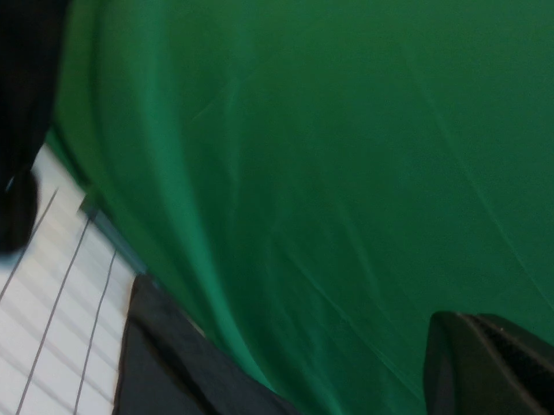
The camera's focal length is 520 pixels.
Operator: Which one is more in the foreground, point [332, 89] or point [269, 304]? Answer in a sentence.
Robot: Between point [332, 89] and point [269, 304], the one more in the foreground is point [332, 89].
Operator: Need depth of point [246, 82] from the camera. Answer in a sentence.
Robot: Point [246, 82] sits 56.5cm from the camera.
Operator: Find the distance between point [234, 229] and the camera. Answer in a sentence.
Robot: Point [234, 229] is at a depth of 65.3cm.
Operator: Need depth of point [197, 87] from the camera. Answer in a sentence.
Robot: From where the picture was taken, point [197, 87] is about 57.5cm away.
Operator: How much distance separates the camera from point [549, 170]? Answer in a sentence.
Robot: From the viewpoint of this photo, point [549, 170] is 55.7cm away.
Operator: Find the distance between point [97, 271] and the camera. Answer in a sentence.
Robot: The estimated depth of point [97, 271] from the camera is 57.3cm.
